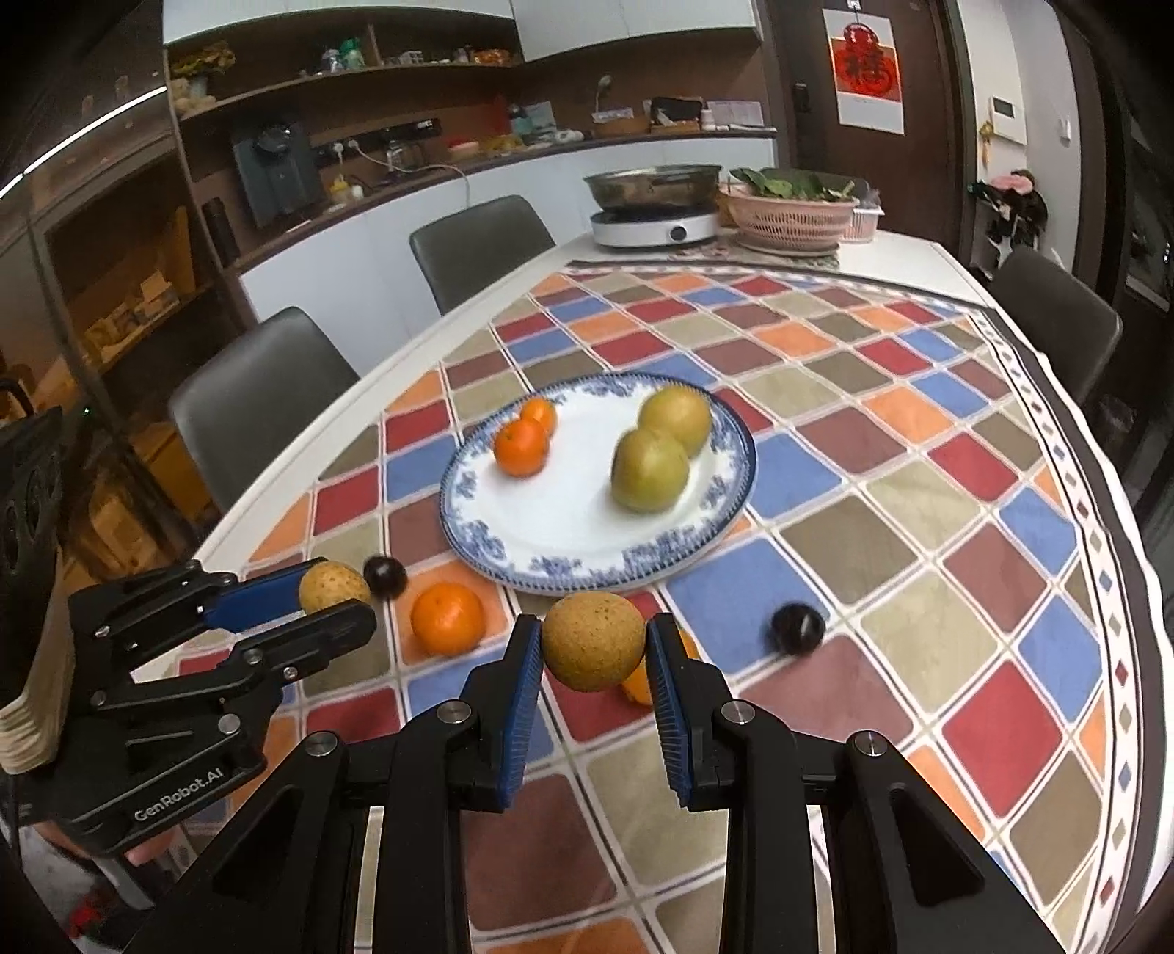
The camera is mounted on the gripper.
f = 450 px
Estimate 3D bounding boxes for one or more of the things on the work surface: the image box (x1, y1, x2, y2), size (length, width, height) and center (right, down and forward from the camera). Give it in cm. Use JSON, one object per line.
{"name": "dark round fruit", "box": [770, 602, 825, 655], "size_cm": [2.3, 2.0, 2.5], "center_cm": [9.8, 7.3, 18.6]}

